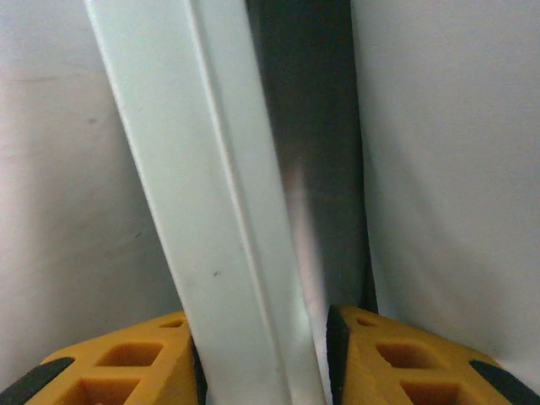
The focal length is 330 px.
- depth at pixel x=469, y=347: 2.6 inches.
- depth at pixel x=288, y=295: 2.6 inches.
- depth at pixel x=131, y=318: 4.4 inches.
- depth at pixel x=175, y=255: 2.5 inches.
